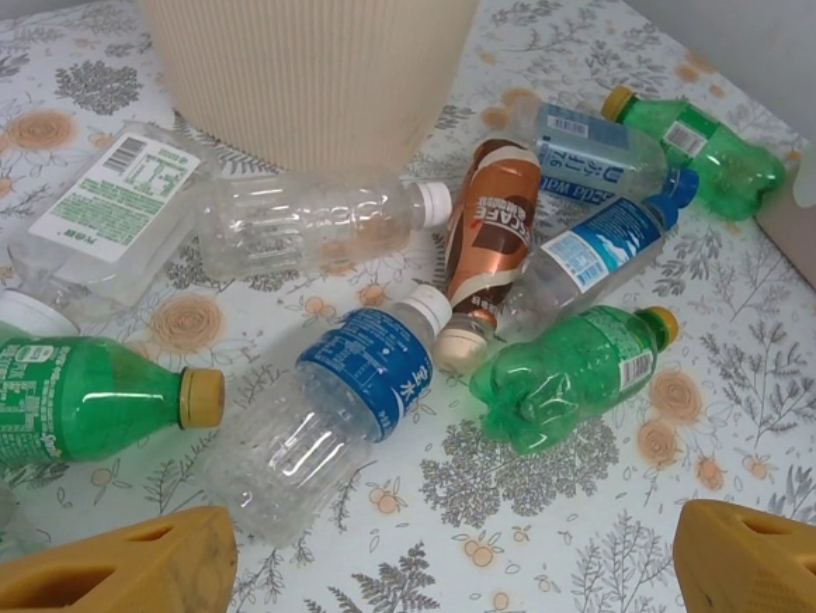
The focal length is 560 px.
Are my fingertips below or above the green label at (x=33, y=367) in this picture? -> Below
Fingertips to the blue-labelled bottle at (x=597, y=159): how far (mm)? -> 381 mm
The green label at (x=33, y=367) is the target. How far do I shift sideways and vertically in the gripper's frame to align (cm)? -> Left 18.9 cm and down 5.1 cm
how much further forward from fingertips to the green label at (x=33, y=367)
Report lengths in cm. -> 14.3 cm
